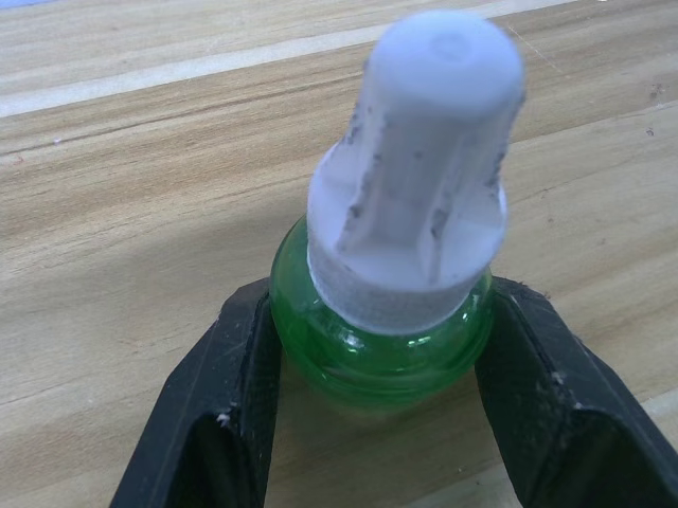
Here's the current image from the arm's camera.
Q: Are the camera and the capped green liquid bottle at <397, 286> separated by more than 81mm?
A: No.
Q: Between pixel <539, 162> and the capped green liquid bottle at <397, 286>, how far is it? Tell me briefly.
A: As the crow flies, the capped green liquid bottle at <397, 286> to pixel <539, 162> is 101mm.
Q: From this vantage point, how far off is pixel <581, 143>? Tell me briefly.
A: Pixel <581, 143> sits 137mm from the camera.
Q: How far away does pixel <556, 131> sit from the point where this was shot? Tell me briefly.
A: Measured from the camera, pixel <556, 131> is 139mm away.
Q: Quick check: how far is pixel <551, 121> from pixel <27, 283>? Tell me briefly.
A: A straight line from pixel <551, 121> to pixel <27, 283> would be 165mm long.
